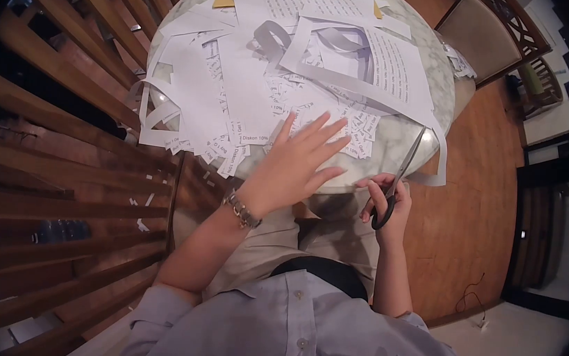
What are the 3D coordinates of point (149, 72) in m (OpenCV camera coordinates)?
(-0.253, -0.203, 0.309)

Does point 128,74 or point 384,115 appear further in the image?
point 128,74

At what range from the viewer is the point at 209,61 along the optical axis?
308 mm

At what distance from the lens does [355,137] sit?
303mm

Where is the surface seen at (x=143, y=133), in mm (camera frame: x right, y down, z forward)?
(-255, -83, 321)

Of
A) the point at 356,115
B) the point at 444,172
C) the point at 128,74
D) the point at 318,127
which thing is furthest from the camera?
the point at 128,74

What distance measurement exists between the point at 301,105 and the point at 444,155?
0.29 m

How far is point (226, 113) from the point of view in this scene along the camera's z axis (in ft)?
0.98

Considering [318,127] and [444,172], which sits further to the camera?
[444,172]

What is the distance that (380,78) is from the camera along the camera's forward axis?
0.920 ft

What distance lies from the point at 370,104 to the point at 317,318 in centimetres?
31.4

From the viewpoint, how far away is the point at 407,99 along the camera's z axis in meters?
0.30

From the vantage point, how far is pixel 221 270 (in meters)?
0.36

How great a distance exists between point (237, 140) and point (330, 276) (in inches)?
10.22

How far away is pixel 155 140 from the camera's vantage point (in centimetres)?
30.6

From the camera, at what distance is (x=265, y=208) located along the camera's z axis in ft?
0.72

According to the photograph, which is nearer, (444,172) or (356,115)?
(356,115)

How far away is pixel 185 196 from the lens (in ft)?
3.19

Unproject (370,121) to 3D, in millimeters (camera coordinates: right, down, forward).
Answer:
(133, -88, 306)

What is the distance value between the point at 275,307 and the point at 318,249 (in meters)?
0.20

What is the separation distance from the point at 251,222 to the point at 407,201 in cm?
20.2

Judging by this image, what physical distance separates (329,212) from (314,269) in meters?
0.12

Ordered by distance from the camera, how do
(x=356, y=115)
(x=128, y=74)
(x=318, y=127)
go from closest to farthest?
(x=318, y=127), (x=356, y=115), (x=128, y=74)
